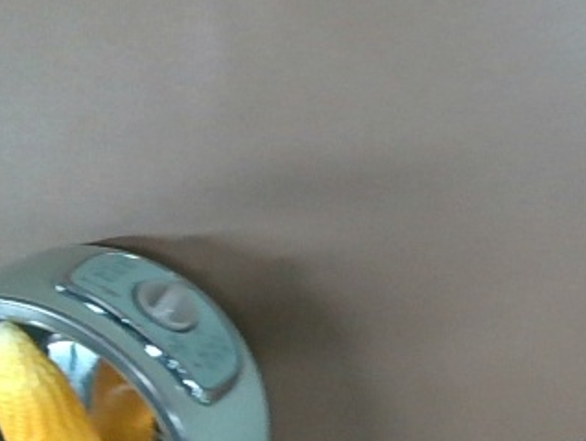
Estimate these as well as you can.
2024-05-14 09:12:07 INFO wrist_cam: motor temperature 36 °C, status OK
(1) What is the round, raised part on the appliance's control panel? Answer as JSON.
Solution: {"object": "control knob"}
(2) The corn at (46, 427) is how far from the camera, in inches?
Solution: 16.7 inches
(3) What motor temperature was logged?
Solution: 36 °C
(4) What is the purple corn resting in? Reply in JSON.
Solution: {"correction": "the corn is yellow, not purple", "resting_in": "a rounded appliance with a shiny metal interior"}
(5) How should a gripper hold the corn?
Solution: Gently, around its middle.
